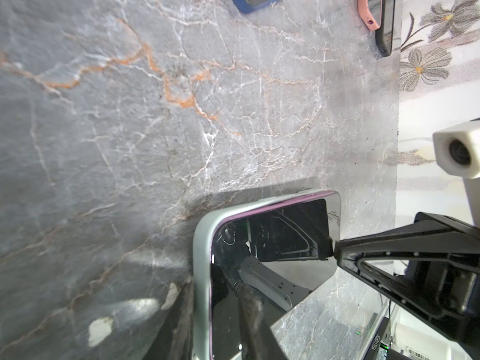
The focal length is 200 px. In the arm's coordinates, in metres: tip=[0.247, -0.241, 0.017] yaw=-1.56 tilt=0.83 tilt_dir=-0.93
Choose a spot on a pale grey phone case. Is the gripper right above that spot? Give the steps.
Pale grey phone case: pixel (201, 280)
Spot straight below the gripper: (212, 293)
Offset right in the picture ≈ -0.005 m
Offset up in the picture ≈ 0.007 m
Picture right, in the arm's axes = (cos(yaw), sin(yaw)) = (cos(-1.56), sin(-1.56)) = (0.011, -1.000)
Picture up, in the arm's axes = (-sin(yaw), cos(yaw)) = (1.000, 0.011)
Move = offset right · picture right + offset up · picture up = -0.005 · (0.011, -1.000) + 0.007 · (1.000, 0.011) = (0.007, 0.005) m
New position = tip + move = (0.247, -0.241) + (0.007, 0.005) = (0.254, -0.236) m
Distance to move = √(0.007² + 0.005²) = 0.009 m
Lined up (within 0.02 m)? 0.009 < 0.02, so yes
